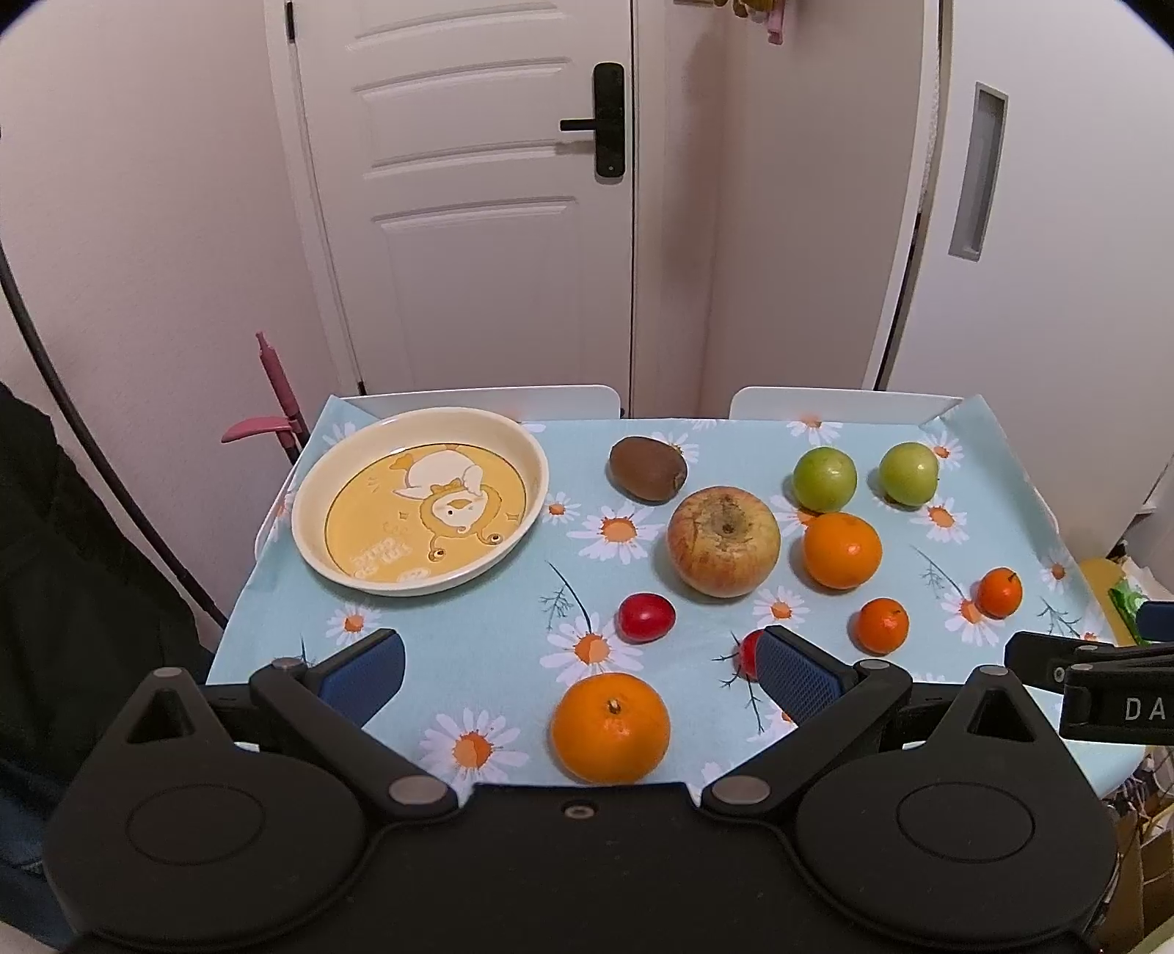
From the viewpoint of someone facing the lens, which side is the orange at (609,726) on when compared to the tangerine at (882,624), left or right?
right
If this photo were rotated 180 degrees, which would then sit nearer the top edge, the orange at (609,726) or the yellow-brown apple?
the orange
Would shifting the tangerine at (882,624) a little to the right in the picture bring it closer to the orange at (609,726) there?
no
